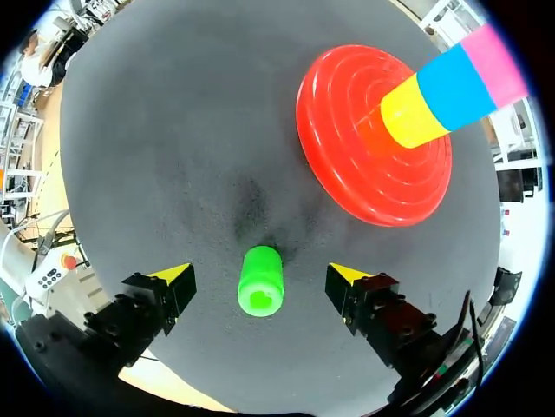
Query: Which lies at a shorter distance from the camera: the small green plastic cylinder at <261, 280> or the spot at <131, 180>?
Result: The small green plastic cylinder at <261, 280>
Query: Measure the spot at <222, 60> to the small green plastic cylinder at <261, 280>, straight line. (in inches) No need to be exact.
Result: Approx. 7 inches
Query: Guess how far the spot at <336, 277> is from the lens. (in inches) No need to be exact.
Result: Approx. 3 inches
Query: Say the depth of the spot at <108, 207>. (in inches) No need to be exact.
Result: Approx. 5 inches
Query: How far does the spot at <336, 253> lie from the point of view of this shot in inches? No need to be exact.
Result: Approx. 5 inches
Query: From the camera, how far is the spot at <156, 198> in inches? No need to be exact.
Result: Approx. 5 inches
